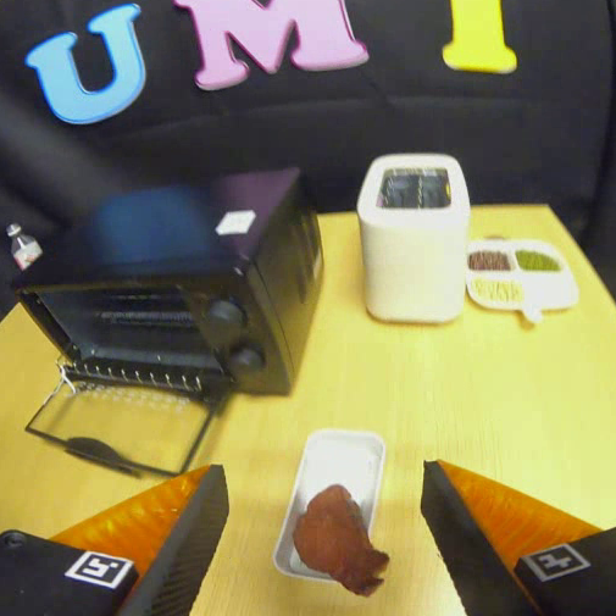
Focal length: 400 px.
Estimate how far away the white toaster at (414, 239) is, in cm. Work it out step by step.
Real size: about 11.8 cm
Opposite edges: (361, 239), (470, 239)
Size in pixels = 470 - 361 = 109 px
Depth = focal length * real size / size in pixels = 400 * 11.8 / 109 = 43.3 cm
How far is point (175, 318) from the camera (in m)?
0.516
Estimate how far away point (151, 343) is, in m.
0.510
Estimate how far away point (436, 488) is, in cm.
12.4
